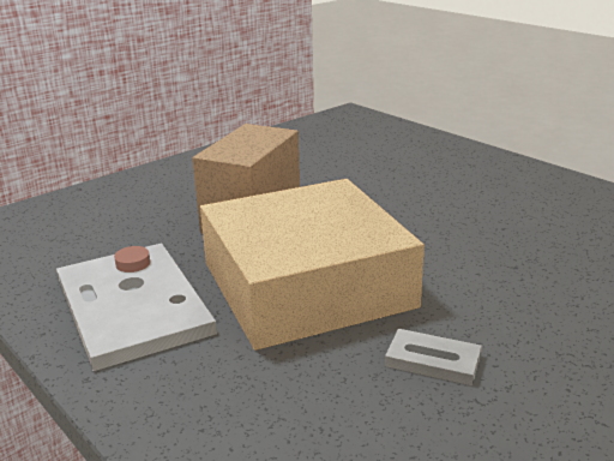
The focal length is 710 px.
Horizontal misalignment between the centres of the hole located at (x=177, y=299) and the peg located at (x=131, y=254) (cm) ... 8.8
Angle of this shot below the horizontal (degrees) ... 27
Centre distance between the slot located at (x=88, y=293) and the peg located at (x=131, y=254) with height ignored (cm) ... 6.2
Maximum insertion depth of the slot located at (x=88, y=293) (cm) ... 0.6
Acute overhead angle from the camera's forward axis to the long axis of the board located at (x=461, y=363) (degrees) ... 68
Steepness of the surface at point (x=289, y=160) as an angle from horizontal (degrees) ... 90
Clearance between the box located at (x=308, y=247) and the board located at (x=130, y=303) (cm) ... 2.3
